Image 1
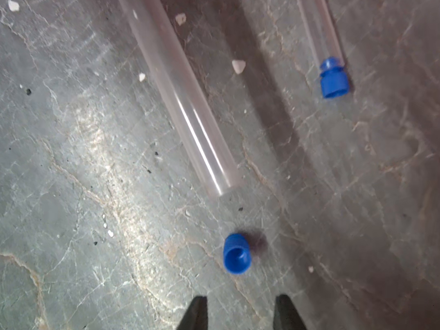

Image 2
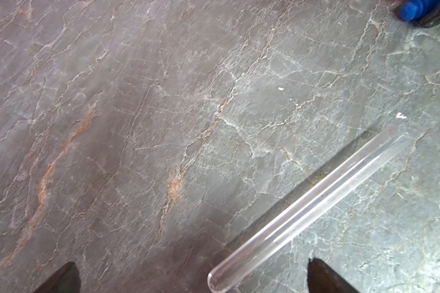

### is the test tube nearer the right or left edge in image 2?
right

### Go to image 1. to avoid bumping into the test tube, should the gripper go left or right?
left

